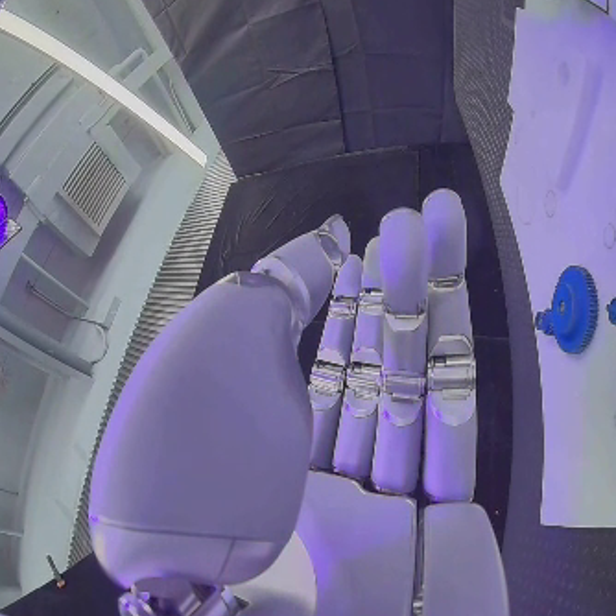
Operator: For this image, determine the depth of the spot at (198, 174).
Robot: It's about 176.4cm away.
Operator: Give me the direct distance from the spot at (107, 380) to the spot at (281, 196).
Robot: My estimate is 130.5cm.
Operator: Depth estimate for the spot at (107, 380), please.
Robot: I'd say 112.8cm.
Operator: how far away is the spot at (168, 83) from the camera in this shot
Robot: Its depth is about 201.2cm.
